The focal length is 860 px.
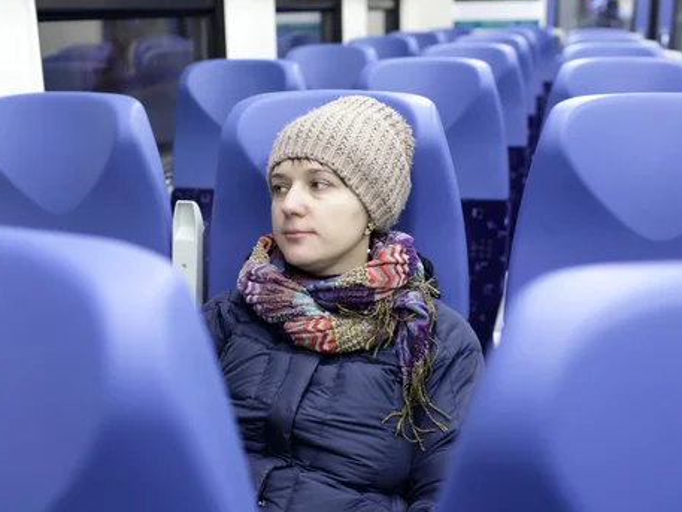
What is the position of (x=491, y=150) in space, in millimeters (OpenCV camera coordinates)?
(346, -243, 1991)

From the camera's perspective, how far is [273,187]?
1.25m

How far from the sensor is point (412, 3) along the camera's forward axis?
777 cm

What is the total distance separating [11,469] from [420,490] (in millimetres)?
682

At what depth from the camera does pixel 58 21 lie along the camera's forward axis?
2.49 metres

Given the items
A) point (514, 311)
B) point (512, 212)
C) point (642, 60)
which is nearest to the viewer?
point (514, 311)

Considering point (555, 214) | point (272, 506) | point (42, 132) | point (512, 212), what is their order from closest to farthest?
1. point (272, 506)
2. point (555, 214)
3. point (42, 132)
4. point (512, 212)

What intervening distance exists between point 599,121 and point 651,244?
20 centimetres

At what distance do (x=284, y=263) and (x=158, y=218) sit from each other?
465mm

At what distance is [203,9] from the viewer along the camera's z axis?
3.52 m

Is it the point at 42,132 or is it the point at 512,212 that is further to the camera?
the point at 512,212

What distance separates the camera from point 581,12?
8054 mm

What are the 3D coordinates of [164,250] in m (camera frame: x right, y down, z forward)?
(-0.33, -0.01, 1.61)

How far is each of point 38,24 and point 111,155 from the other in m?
0.94

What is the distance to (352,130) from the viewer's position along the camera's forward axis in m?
1.20

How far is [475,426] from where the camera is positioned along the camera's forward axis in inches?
17.8

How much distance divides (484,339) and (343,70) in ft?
5.89

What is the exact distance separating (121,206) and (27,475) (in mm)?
1156

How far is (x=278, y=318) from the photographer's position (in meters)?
1.12

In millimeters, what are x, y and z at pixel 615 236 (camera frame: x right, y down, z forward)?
(406, -29, 1288)

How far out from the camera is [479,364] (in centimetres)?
114

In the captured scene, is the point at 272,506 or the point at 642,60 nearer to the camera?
the point at 272,506

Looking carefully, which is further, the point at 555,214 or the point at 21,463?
the point at 555,214
